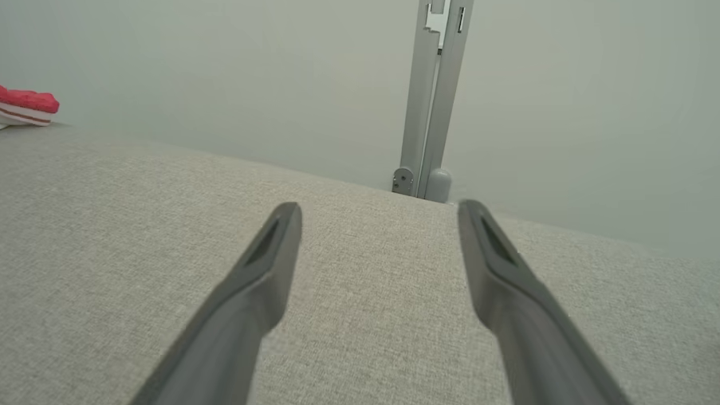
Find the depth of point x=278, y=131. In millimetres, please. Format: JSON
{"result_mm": 723}
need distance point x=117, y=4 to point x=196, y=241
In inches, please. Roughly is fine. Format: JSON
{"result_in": 26}
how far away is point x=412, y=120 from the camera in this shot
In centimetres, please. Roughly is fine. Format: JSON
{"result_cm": 65}
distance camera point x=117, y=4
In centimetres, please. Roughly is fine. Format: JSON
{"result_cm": 68}
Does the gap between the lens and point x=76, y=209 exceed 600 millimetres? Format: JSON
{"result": false}
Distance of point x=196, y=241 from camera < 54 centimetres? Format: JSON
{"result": true}
